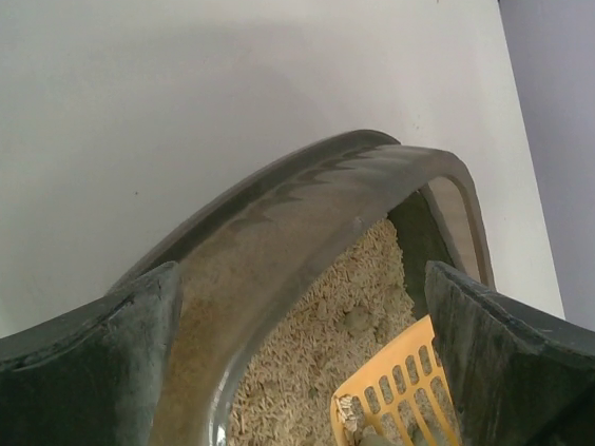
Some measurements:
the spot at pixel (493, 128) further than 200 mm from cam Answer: yes
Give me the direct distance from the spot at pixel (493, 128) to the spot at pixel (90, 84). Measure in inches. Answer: ~18.1 in
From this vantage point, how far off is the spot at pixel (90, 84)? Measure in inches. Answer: ~8.5 in
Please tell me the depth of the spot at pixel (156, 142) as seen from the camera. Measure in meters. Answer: ~0.235 m
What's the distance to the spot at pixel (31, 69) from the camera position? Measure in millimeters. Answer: ~199 mm
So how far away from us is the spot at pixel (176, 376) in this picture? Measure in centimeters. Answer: ~13.4 cm
